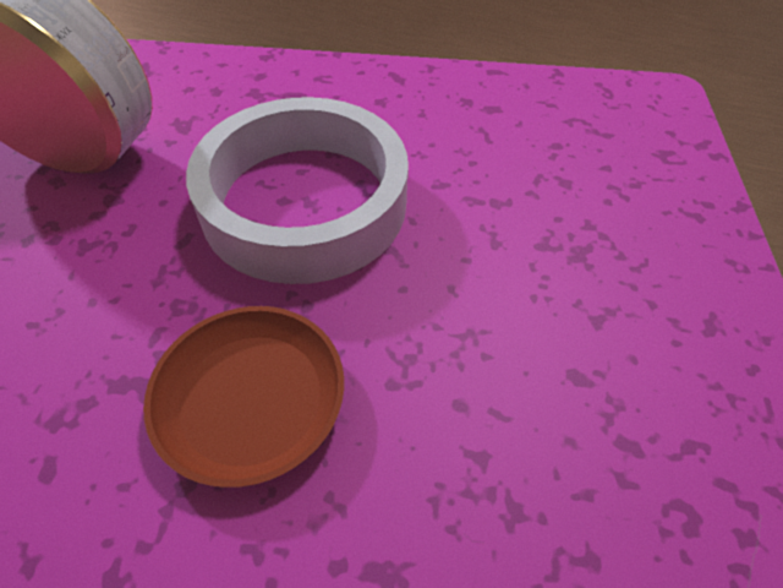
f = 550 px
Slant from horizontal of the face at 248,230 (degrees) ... 0
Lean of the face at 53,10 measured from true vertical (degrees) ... 52
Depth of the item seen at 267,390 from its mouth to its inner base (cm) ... 0.8
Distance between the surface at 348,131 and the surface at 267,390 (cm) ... 13.3
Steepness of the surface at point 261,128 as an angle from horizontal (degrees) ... 90
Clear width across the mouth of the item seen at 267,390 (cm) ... 6.4
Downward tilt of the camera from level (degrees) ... 54
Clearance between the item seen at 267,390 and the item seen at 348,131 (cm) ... 1.9
